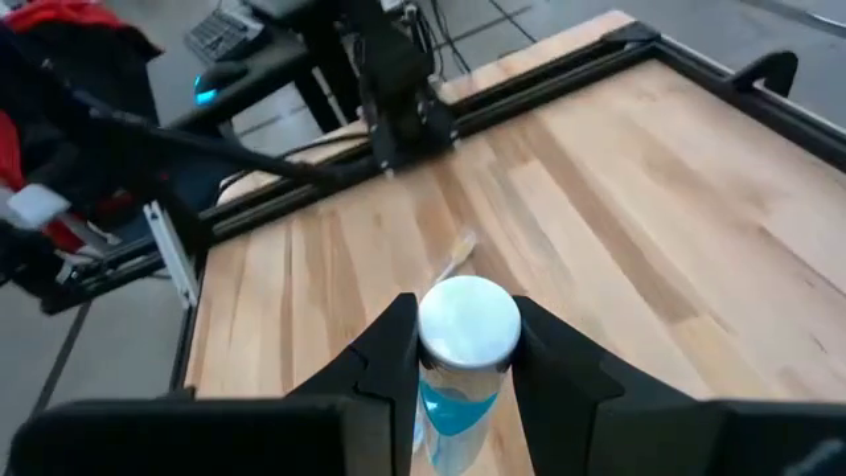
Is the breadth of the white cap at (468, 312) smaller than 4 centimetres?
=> Yes
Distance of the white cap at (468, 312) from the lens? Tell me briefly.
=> It's about 9.3 centimetres away.
